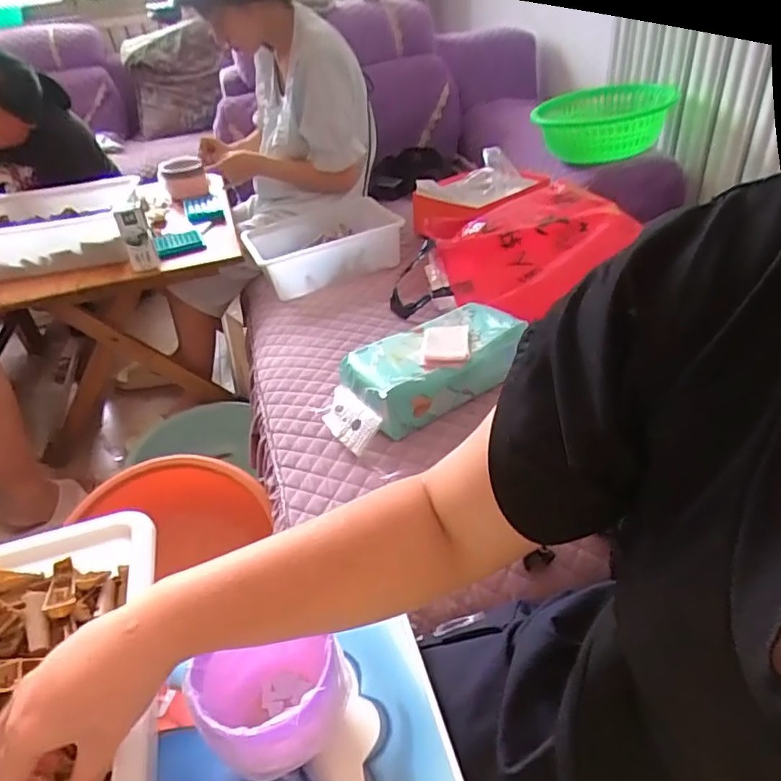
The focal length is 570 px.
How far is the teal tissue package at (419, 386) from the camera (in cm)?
88.8
